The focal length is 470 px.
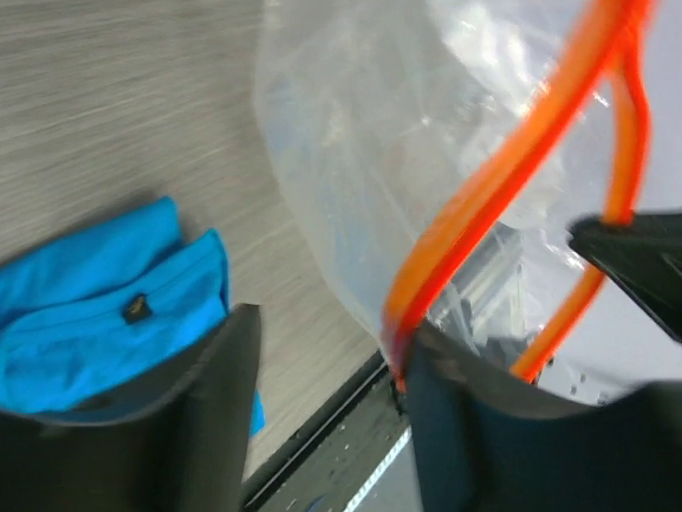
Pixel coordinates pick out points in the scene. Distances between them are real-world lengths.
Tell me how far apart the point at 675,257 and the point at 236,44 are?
312 mm

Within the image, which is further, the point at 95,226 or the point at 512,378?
the point at 95,226

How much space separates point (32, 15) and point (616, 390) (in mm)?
904

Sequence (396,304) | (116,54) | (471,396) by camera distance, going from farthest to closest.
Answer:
(116,54) > (396,304) > (471,396)

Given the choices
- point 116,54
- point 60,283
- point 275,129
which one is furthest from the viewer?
point 275,129

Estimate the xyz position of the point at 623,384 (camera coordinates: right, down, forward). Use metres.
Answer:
(0.486, 0.222, 0.793)

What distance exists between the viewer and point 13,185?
0.26m

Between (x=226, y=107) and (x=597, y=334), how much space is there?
0.73 metres

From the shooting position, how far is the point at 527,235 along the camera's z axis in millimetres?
827

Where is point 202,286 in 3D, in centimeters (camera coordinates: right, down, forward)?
(-9.4, 2.1, 31.5)

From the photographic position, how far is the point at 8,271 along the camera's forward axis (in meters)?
0.25

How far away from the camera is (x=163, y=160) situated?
1.043 ft

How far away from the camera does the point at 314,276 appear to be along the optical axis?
0.45 m

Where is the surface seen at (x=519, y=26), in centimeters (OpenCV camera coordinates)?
(25.5, -32.8, 65.8)

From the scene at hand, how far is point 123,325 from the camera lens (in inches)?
11.31

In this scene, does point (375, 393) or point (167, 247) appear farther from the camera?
point (375, 393)

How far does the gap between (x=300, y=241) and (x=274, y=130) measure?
102 mm

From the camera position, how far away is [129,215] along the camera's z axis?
288 millimetres

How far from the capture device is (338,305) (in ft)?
1.58

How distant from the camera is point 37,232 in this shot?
0.27 m

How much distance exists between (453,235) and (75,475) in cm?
10.4

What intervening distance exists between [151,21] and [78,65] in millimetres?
58
